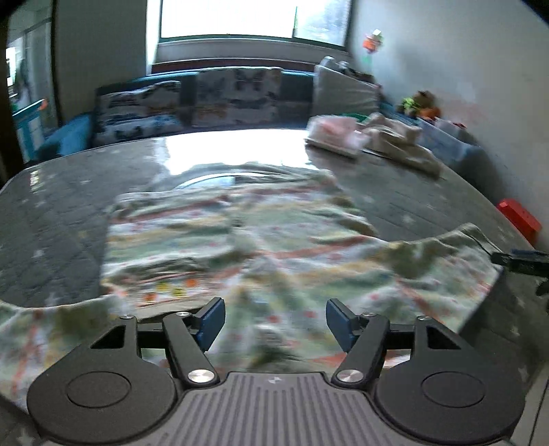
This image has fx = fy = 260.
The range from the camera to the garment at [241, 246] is 27.7 cm.
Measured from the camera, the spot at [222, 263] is 26.1 cm away.
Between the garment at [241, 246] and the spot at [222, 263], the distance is 2.9 cm.
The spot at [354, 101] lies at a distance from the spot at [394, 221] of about 185.0 cm.
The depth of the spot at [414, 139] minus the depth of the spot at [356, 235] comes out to 25.2 cm.
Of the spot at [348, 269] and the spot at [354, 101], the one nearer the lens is the spot at [348, 269].
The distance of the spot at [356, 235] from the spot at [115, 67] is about 208.2 cm.
